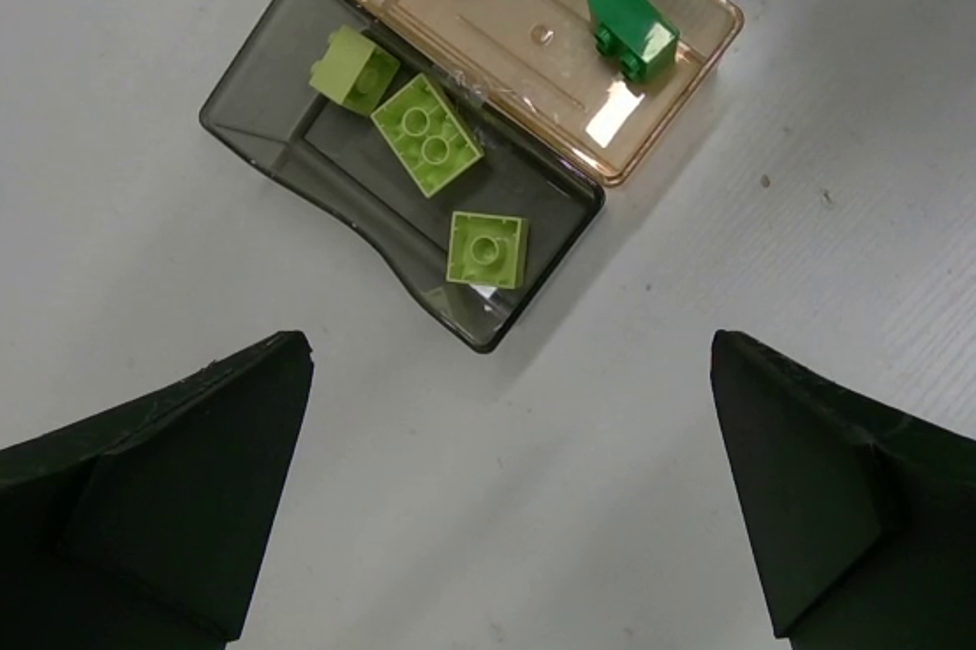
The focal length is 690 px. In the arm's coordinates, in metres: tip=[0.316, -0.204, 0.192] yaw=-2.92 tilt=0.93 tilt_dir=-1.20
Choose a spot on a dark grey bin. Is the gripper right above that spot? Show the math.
Dark grey bin: pixel (342, 182)
Going straight down, the gripper lands at: (594, 314)
Gap right in the image ≈ -0.124 m
Gap up in the image ≈ 0.066 m
Image right, in the arm's axes = (cos(yaw), sin(yaw)) = (cos(-2.92), sin(-2.92)) = (-0.976, -0.220)
Image up, in the arm's axes = (-sin(yaw), cos(yaw)) = (0.220, -0.976)
Move = gap right × image right + gap up × image up = -0.124 × (-0.976, -0.220) + 0.066 × (0.220, -0.976) = (0.136, -0.037) m
Goal = tip + move = (0.316, -0.204) + (0.136, -0.037) = (0.452, -0.241) m
Length of the move = √(0.136² + (-0.037)²) = 0.141 m
Lined up (within 0.02 m)? 0.141 ≥ 0.02, so no
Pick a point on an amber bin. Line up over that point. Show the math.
Amber bin: pixel (527, 32)
Going straight down, the gripper lands at: (594, 314)
Gap right in the image ≈ -0.031 m
Gap up in the image ≈ 0.133 m
Image right, in the arm's axes = (cos(yaw), sin(yaw)) = (cos(-2.92), sin(-2.92)) = (-0.976, -0.220)
Image up, in the arm's axes = (-sin(yaw), cos(yaw)) = (0.220, -0.976)
Move = gap right × image right + gap up × image up = -0.031 × (-0.976, -0.220) + 0.133 × (0.220, -0.976) = (0.060, -0.123) m
Goal = tip + move = (0.316, -0.204) + (0.060, -0.123) = (0.376, -0.327) m
Length of the move = √(0.060² + (-0.123)²) = 0.137 m
Lined up before moving (within 0.02 m)? 0.137 ≥ 0.02, so no
